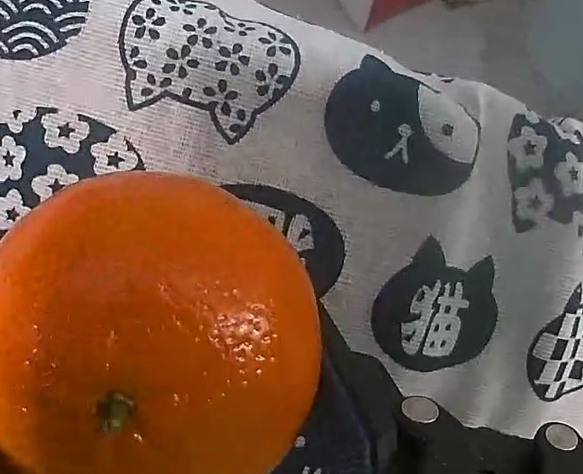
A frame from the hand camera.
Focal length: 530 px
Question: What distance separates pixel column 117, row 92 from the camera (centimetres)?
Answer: 11.2

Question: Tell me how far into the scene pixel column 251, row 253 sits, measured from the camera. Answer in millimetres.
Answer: 82

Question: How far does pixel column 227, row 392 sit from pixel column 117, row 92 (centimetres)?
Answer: 7.3

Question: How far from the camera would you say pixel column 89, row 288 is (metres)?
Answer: 0.073

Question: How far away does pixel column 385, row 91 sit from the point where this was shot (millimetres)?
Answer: 121

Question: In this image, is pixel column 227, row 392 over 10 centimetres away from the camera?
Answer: Nope.

